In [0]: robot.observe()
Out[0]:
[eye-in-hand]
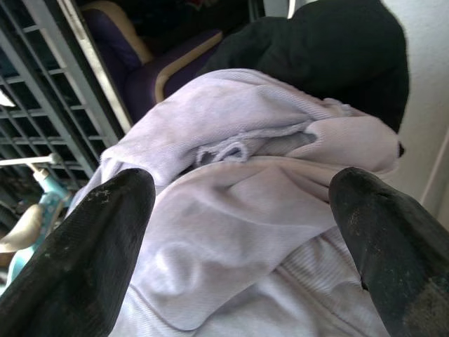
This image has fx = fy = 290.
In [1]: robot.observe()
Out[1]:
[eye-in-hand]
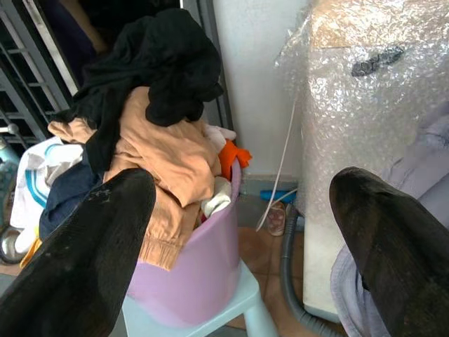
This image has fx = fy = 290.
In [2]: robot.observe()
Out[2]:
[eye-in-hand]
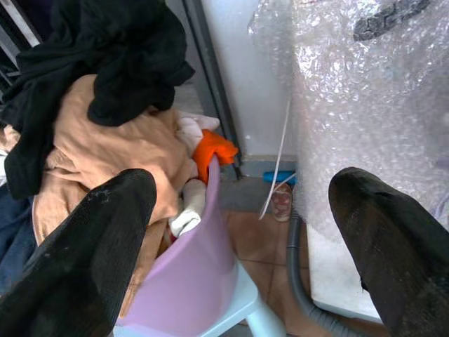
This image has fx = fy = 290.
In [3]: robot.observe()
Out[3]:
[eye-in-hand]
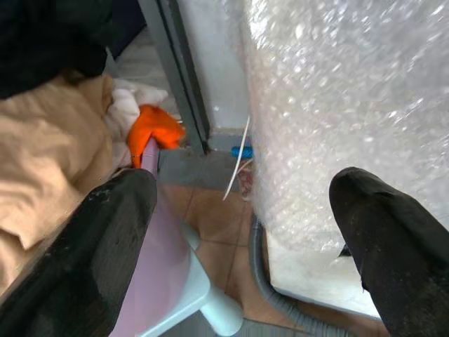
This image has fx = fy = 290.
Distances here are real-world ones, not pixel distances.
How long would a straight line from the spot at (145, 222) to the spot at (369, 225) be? approx. 2.7 inches
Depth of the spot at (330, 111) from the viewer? approx. 7.8 inches
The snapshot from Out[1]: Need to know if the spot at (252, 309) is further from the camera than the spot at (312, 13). yes
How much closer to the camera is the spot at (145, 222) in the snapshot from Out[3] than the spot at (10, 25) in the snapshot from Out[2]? 38.7 inches
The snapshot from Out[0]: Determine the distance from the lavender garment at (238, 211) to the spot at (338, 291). approx. 2.4 inches
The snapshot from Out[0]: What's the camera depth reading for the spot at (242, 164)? approx. 6.5 inches
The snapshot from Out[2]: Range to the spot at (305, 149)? approx. 13.1 inches
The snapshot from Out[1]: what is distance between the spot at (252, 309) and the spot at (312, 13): approx. 27.7 inches
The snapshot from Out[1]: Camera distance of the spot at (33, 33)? approx. 43.9 inches
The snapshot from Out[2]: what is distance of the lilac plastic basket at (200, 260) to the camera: approx. 15.8 inches
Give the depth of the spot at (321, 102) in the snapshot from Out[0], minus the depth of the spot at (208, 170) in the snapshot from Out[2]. -9.1 inches
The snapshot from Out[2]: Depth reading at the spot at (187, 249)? approx. 13.8 inches
